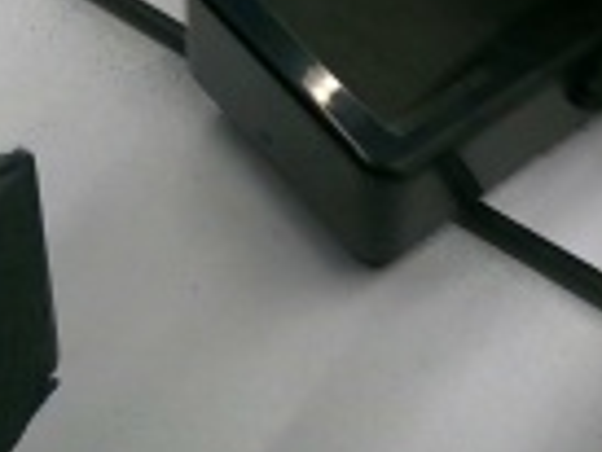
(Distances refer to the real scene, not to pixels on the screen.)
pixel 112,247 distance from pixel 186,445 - 0.034 m.
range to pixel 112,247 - 0.152 m.
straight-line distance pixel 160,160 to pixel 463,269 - 0.052 m.
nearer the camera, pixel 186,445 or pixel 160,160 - Pixel 186,445.
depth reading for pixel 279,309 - 0.145 m.
